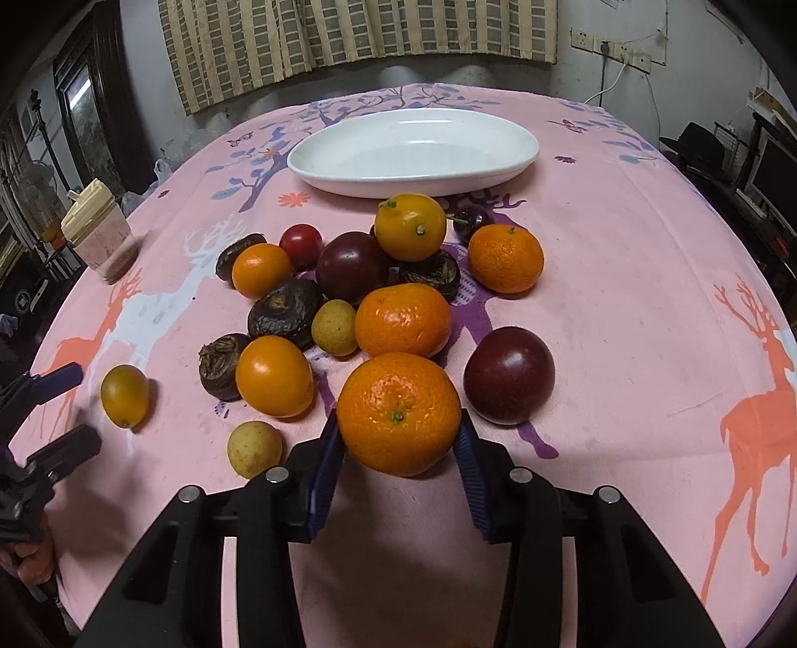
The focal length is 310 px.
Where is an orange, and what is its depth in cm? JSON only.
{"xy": [399, 410], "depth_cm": 9.6}
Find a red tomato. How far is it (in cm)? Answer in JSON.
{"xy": [303, 243], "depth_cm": 18.5}
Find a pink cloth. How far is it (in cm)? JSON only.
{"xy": [651, 410], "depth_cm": 11.1}
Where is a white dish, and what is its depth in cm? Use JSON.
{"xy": [433, 151], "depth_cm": 28.9}
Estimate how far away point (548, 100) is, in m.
0.445
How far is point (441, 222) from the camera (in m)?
0.139
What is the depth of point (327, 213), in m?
0.235
